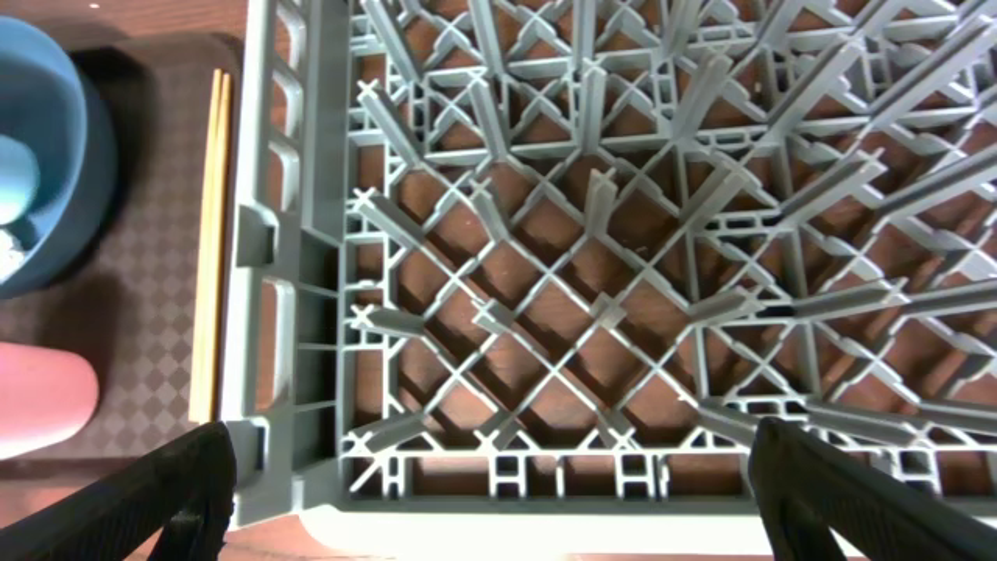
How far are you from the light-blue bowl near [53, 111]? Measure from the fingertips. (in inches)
17.6 inches
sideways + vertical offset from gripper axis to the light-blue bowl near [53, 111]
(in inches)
left by 12.7 inches, then up by 1.2 inches
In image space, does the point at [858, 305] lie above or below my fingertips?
above
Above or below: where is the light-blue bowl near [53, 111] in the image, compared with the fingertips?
above
